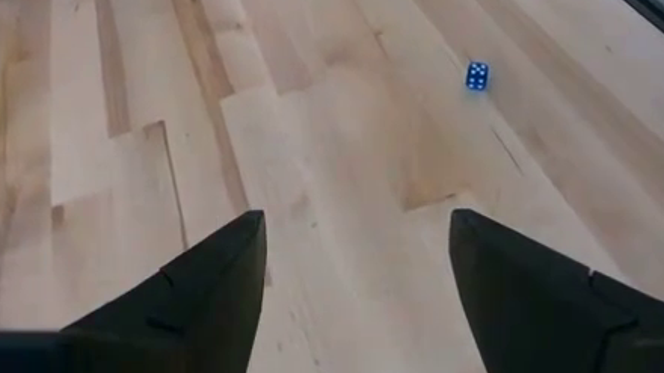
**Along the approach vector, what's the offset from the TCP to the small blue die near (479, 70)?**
Something like 9.3 in.

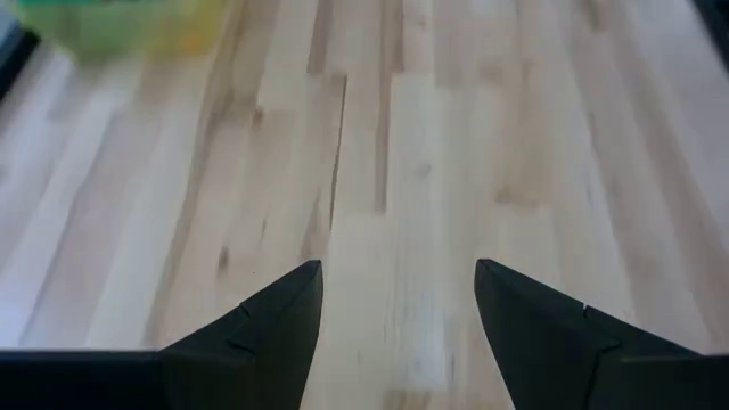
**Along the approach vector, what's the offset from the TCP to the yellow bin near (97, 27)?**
Something like 12.1 in.

